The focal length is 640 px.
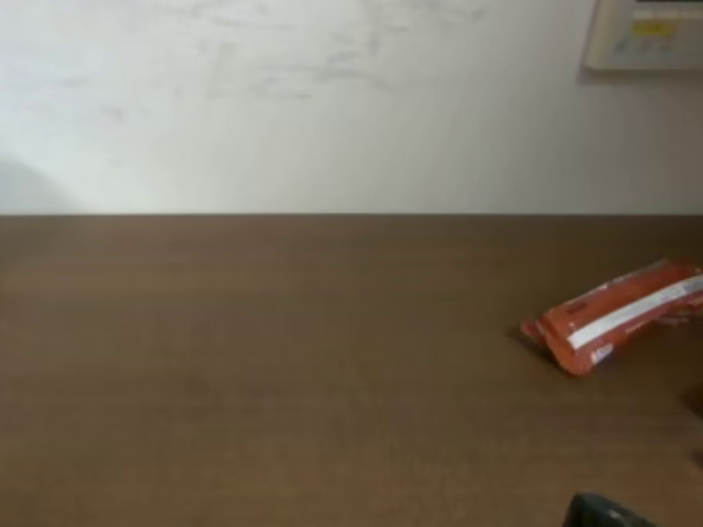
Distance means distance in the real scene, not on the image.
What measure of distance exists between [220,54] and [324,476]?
381mm

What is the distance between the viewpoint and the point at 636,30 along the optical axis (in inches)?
23.41

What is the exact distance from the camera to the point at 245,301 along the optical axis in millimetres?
478

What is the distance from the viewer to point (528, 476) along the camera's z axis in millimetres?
347

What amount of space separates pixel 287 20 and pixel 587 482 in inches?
16.31

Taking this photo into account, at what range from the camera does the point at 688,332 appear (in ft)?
1.636

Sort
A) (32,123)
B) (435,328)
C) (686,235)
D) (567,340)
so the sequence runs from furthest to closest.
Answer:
(686,235)
(32,123)
(435,328)
(567,340)

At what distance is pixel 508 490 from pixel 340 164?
0.359 meters

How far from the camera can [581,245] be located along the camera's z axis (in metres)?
0.619

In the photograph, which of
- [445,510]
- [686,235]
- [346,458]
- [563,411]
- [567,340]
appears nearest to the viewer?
[445,510]

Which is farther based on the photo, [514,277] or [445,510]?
[514,277]

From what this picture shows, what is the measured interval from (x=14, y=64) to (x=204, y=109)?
0.170 metres

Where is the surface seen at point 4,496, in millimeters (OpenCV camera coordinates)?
(-171, 116, 289)

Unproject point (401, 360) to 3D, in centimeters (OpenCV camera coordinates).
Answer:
(3.1, 6.4, 43.0)

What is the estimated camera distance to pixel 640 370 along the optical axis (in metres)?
0.448

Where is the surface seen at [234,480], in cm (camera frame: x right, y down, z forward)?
(-6.0, 11.1, 31.8)

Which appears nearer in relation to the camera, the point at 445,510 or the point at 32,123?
the point at 445,510

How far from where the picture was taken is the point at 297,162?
607 millimetres

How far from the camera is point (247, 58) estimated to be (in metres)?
0.556

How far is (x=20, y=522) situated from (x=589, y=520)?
27.8 centimetres

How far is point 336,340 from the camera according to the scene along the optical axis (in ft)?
1.448

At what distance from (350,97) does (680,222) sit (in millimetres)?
351

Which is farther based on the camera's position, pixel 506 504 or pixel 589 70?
pixel 589 70
